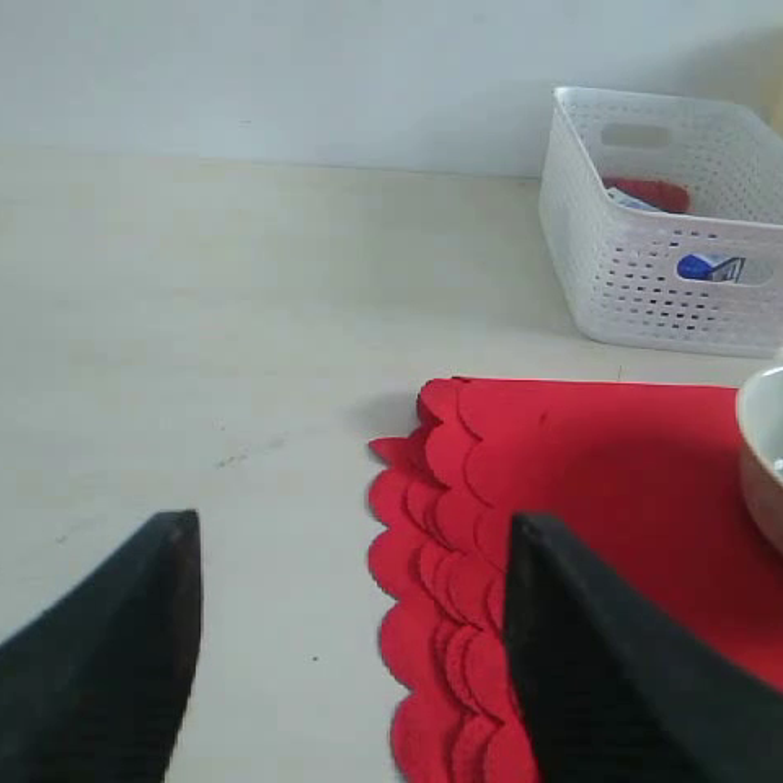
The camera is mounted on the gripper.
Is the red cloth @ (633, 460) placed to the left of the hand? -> No
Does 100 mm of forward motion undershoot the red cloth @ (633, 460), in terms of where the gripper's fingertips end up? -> Yes
